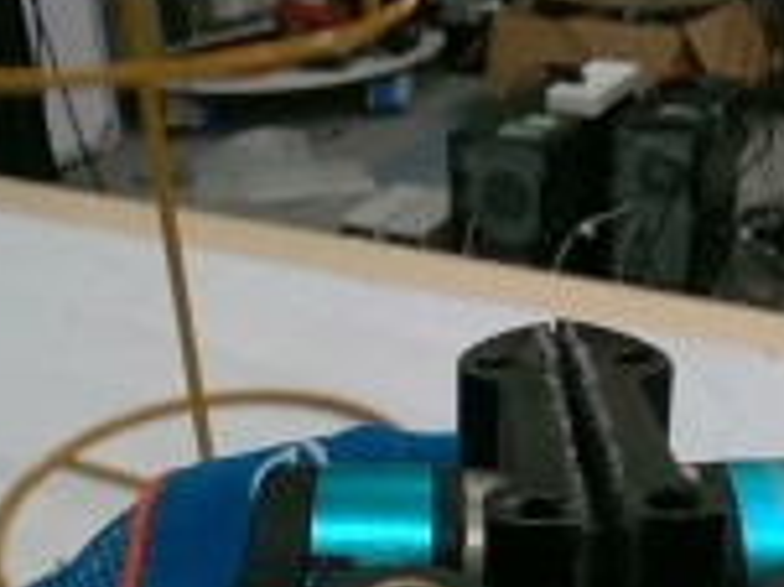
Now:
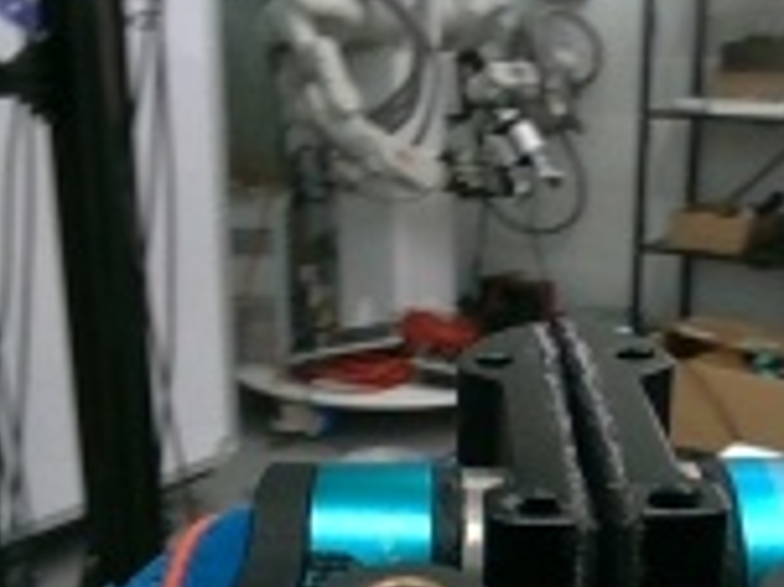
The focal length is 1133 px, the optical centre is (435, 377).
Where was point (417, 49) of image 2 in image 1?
out of view
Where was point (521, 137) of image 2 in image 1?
out of view
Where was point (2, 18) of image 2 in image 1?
out of view
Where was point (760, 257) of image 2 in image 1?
out of view
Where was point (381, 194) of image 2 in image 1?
out of view
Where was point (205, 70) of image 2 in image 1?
out of view
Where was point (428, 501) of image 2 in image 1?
on the gripper
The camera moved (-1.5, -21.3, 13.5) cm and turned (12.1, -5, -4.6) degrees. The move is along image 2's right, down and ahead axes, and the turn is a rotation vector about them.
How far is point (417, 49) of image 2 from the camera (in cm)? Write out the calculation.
In image 1: out of view, so can't triangulate
Estimated depth: about 309.4 cm
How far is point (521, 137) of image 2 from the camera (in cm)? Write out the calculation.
In image 1: out of view, so can't triangulate
Estimated depth: about 315.6 cm
